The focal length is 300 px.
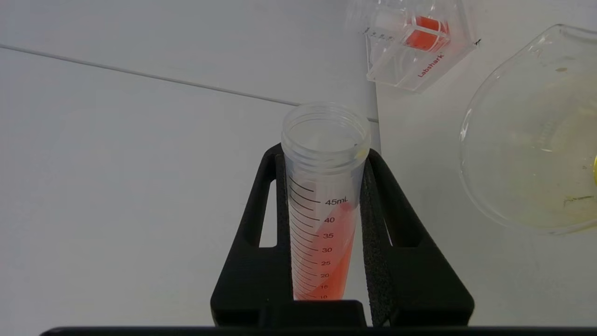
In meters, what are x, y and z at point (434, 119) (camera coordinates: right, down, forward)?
(0.158, -0.052, 0.341)

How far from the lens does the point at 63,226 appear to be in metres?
0.32

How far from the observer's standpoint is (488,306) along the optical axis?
0.26 meters

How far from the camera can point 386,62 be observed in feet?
1.06

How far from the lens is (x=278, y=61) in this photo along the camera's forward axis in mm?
460

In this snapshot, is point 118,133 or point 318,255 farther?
point 118,133

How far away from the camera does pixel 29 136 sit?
0.34 metres

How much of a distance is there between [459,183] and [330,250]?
23.8 centimetres

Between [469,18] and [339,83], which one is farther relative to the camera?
[339,83]

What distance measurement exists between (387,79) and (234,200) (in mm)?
233

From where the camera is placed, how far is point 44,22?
386 millimetres

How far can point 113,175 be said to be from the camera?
1.148ft

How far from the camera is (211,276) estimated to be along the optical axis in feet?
1.09

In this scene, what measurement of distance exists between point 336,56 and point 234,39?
0.541 feet

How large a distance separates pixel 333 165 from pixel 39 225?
360 mm

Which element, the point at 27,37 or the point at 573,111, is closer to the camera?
the point at 573,111

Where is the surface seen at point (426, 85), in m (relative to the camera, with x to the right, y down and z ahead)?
(0.152, -0.094, 0.348)
